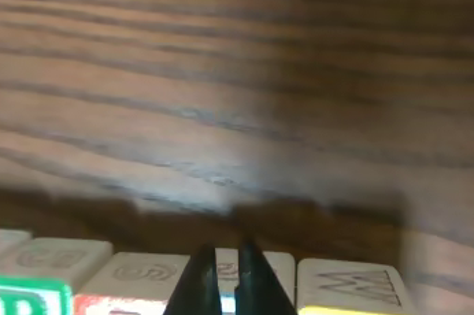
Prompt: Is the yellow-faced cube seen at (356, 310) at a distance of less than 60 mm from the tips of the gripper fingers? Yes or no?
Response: Yes

